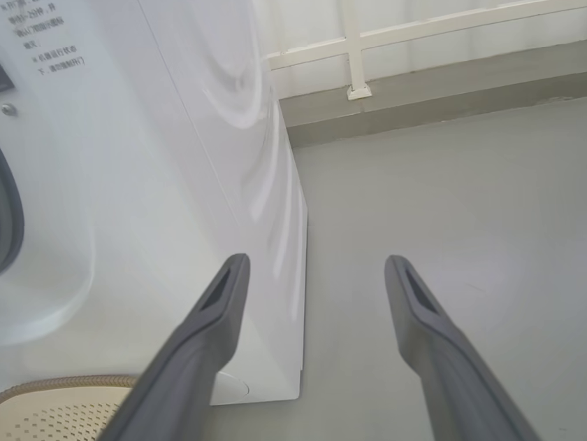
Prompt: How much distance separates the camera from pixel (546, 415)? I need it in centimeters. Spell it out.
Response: thirty-six centimetres

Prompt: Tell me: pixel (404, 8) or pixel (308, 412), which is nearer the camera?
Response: pixel (308, 412)

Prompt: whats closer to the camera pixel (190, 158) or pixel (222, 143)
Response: pixel (190, 158)

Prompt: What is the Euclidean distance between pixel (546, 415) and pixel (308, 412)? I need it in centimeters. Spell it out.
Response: twenty-seven centimetres

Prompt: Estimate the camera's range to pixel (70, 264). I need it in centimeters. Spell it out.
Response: thirty-one centimetres

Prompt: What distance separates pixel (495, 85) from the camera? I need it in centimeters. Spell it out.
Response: eighty-four centimetres

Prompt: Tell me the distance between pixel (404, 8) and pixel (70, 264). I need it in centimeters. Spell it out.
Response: ninety-three centimetres

